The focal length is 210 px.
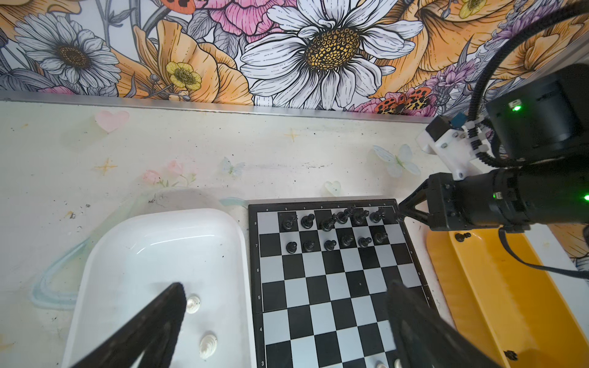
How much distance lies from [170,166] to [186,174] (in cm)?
3.2

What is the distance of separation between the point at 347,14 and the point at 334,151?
22.9cm

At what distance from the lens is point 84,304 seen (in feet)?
0.668

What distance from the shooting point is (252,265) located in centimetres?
29.5

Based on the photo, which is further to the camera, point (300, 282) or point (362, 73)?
point (362, 73)

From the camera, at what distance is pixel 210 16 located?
1.080 feet

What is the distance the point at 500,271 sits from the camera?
385 mm

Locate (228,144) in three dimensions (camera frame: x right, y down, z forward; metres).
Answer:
(-0.115, -0.060, 0.402)

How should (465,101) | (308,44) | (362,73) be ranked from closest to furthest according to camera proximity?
1. (308,44)
2. (362,73)
3. (465,101)

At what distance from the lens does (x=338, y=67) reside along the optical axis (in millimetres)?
435

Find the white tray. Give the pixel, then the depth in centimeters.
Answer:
[159,242], 29.1 centimeters

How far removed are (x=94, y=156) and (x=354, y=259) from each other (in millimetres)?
447

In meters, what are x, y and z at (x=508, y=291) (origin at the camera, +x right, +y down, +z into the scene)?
(0.397, 0.192, 0.372)

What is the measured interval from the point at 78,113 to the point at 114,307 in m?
0.324

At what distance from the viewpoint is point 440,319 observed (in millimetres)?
69

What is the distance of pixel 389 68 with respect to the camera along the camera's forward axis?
17.88 inches

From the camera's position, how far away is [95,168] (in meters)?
0.330

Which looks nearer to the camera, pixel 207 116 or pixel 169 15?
pixel 169 15
